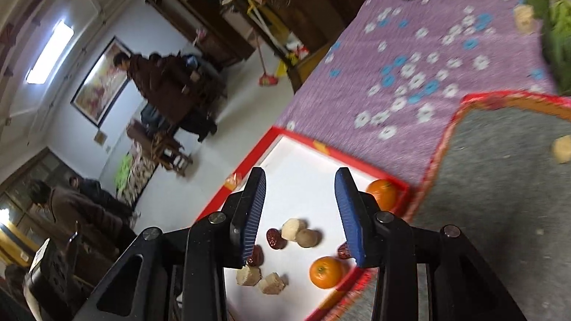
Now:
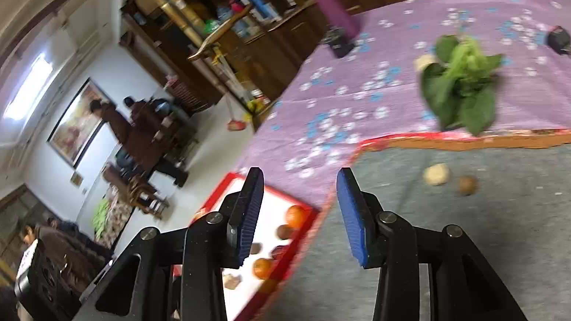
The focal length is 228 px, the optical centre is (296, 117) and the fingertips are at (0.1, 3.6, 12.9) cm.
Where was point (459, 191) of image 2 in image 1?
out of view
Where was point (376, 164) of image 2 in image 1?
[492, 127]
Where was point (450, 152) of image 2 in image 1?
[570, 123]
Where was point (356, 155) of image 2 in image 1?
[460, 113]
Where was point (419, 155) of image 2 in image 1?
[542, 121]
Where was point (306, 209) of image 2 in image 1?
[398, 184]
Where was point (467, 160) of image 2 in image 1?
out of view
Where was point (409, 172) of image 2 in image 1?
[534, 142]
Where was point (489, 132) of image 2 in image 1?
out of view
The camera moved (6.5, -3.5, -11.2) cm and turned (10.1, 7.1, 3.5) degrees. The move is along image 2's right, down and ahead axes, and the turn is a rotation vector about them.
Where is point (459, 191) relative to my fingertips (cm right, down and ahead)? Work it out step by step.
Same point in image 1: out of view, so can't triangulate
Depth: about 19.9 cm
Right of the camera: about 18.4 cm
Down from the camera: about 8.4 cm
From the fingertips = (right, down, depth) - fingertips = (18.4, 8.4, 19.9) - (0.1, 3.6, 12.9) = (18.3, 4.8, 7.0) cm
If I closed now, would that point be between the fingertips? no
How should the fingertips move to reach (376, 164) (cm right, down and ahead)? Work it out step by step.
Same point in image 1: (492, 127)
Lens distortion: too large to triangulate
Depth: about 29.5 cm
Right of the camera: about 10.9 cm
Down from the camera: about 6.4 cm
From the fingertips = (right, down, depth) - fingertips = (10.9, 6.4, 29.5) - (0.1, 3.6, 12.9) = (10.8, 2.8, 16.6) cm
If I closed now, would that point be between the fingertips? no
